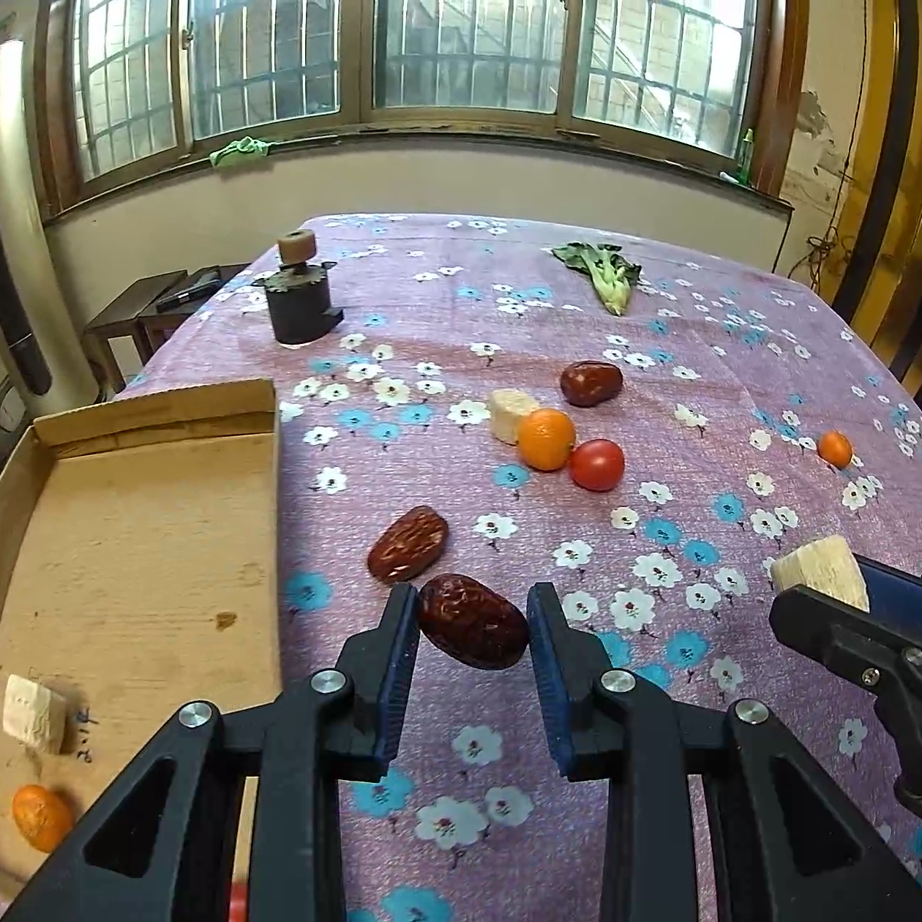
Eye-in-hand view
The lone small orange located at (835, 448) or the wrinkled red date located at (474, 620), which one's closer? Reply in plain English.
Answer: When the wrinkled red date located at (474, 620) and the lone small orange located at (835, 448) are compared by distance to the camera, the closer is the wrinkled red date.
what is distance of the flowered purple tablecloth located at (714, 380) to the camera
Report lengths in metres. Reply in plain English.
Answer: The estimated depth of the flowered purple tablecloth located at (714, 380) from the camera is 0.348 metres.
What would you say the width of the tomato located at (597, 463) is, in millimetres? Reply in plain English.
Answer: Side to side, the width of the tomato located at (597, 463) is about 33 millimetres.
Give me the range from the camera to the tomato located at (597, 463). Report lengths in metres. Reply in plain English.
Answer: From the lens, the tomato located at (597, 463) is about 0.247 metres away.
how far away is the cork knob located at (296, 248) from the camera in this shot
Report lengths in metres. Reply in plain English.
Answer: From the lens, the cork knob located at (296, 248) is about 0.318 metres away.
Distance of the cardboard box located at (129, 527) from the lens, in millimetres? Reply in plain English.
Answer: The cardboard box located at (129, 527) sits 208 millimetres from the camera.
